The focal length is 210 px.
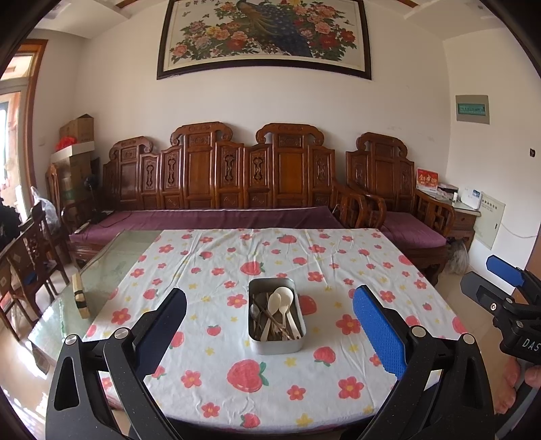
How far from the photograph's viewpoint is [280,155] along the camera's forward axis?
4.879 ft

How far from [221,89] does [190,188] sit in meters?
0.836

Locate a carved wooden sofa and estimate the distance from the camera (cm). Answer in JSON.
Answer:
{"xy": [222, 189], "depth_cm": 152.8}

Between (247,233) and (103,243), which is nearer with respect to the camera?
(247,233)

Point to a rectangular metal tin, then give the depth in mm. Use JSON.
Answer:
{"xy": [276, 343], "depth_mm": 371}

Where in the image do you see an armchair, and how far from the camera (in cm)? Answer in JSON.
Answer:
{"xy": [405, 210], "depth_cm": 155.3}

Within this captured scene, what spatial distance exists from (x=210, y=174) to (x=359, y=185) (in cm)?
117.8

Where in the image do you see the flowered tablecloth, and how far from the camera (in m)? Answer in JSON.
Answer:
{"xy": [216, 365], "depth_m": 0.359}

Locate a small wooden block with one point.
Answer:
[80, 297]

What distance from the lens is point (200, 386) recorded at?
307 mm

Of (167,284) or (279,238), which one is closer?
(167,284)

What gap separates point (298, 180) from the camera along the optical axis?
152.7cm

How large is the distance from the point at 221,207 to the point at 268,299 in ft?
3.756

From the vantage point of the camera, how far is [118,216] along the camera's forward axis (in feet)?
4.558

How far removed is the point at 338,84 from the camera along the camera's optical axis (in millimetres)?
1302

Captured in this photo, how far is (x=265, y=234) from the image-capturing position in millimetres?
911

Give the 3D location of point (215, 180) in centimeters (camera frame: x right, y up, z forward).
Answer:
(-41.5, 38.1, 151.3)

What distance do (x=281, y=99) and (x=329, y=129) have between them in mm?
446

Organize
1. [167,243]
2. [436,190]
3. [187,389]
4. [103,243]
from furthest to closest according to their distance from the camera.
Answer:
[436,190]
[103,243]
[167,243]
[187,389]

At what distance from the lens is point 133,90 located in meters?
1.244

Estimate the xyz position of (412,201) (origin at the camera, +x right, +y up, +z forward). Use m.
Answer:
(1.255, 0.259, 1.521)

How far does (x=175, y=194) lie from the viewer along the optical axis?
152.6 cm
